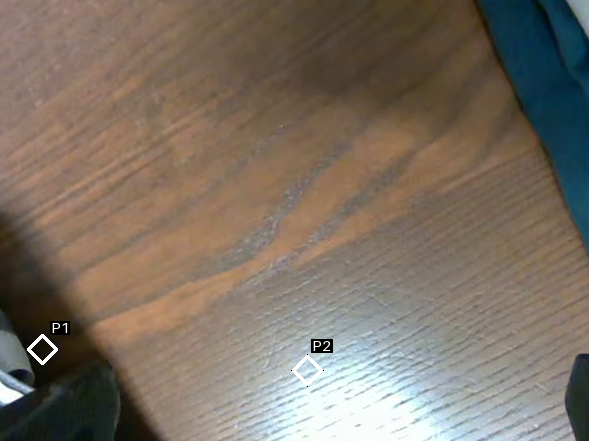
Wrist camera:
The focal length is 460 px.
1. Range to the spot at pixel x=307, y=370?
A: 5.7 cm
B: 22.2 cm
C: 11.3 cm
B
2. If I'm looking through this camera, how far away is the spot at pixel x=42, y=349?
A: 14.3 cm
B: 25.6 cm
B
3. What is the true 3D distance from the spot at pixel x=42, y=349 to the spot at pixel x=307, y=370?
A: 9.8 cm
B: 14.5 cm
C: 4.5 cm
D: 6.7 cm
B
